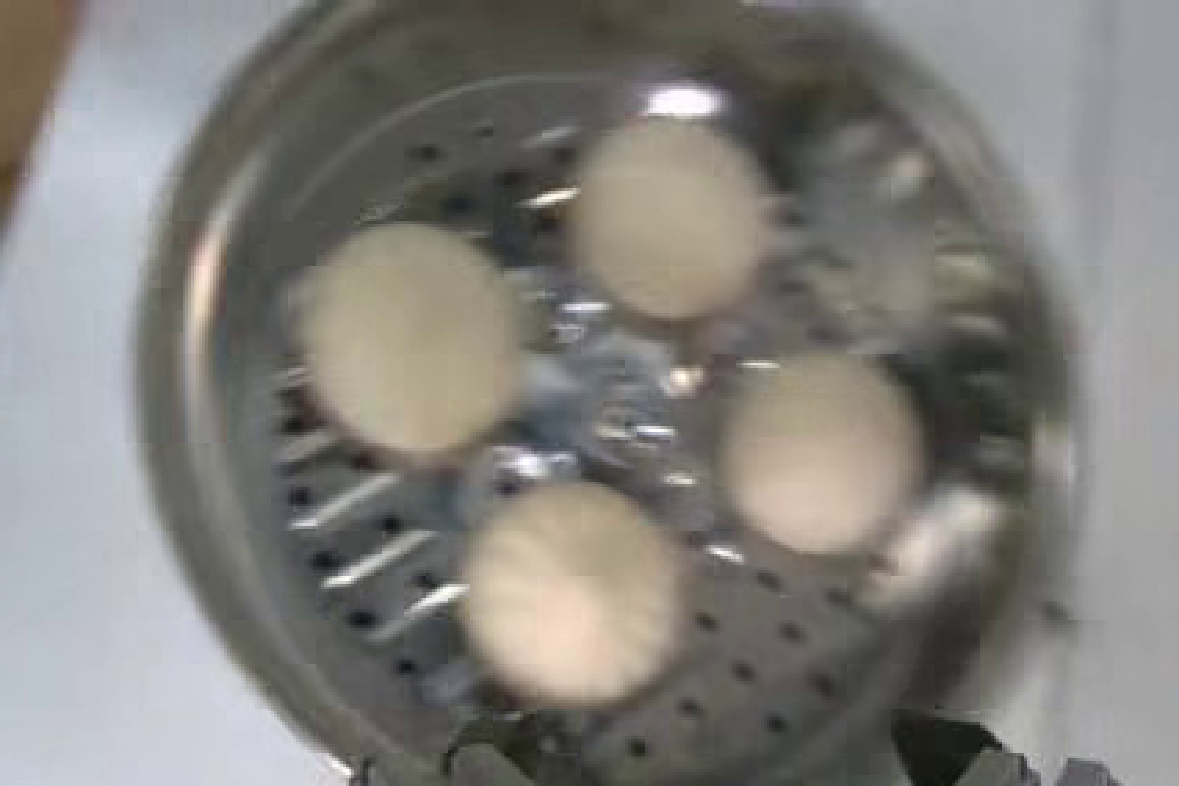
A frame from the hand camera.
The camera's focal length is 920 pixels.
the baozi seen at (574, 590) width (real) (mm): 74
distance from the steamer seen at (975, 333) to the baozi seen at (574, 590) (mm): 173
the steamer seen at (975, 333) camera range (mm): 336
